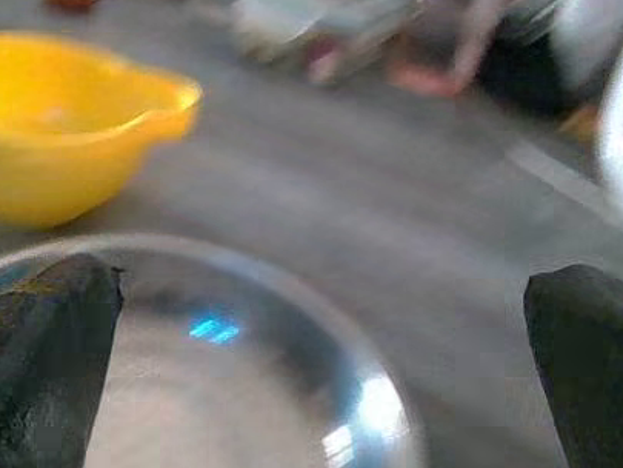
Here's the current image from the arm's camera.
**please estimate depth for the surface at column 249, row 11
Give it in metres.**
About 0.442 m.

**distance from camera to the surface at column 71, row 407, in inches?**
About 3.1 in.

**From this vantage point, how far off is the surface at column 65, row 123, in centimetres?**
About 28.2 cm.

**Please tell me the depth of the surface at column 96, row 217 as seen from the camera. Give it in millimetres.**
About 274 mm.

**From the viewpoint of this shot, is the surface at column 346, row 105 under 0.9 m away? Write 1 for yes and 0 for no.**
1

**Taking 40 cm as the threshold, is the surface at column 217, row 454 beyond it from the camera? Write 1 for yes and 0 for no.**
0

